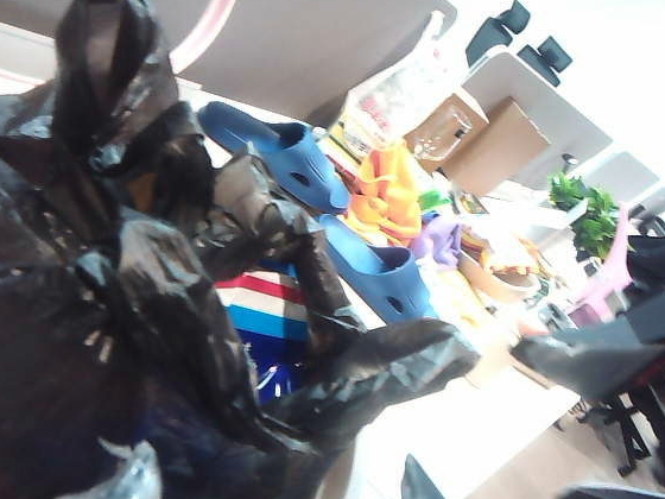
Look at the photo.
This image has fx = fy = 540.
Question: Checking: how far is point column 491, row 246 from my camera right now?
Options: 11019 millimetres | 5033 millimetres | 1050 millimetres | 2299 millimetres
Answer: 1050 millimetres

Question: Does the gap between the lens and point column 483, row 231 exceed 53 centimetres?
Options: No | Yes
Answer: Yes

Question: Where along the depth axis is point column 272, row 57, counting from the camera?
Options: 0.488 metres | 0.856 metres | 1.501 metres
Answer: 0.856 metres

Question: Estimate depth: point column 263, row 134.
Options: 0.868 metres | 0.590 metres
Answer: 0.868 metres

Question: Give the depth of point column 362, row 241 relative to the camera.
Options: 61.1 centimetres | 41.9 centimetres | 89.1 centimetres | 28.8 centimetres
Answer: 89.1 centimetres

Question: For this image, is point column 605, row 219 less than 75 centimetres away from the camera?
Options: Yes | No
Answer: No

